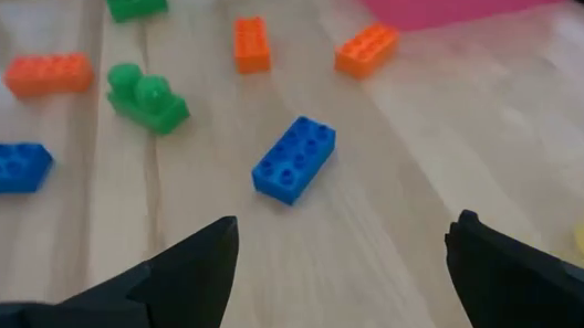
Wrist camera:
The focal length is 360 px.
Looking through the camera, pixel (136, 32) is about 389 millimeters away.
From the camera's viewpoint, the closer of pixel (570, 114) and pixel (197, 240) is pixel (197, 240).
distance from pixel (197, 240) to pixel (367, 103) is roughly 243 millimeters
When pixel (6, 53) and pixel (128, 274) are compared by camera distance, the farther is pixel (6, 53).
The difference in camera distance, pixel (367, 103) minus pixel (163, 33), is -83 millimeters.
